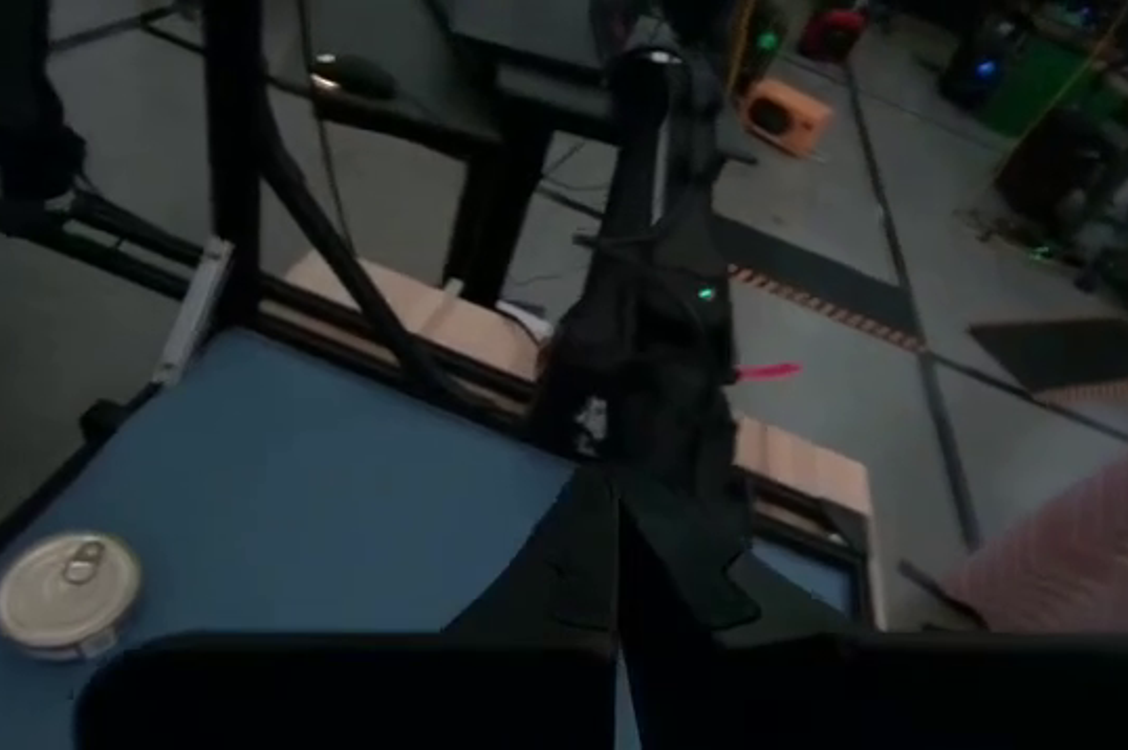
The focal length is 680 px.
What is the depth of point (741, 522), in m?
0.476
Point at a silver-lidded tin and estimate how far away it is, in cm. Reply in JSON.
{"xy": [66, 593], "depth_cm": 47.0}
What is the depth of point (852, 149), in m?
4.190
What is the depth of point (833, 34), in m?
4.940
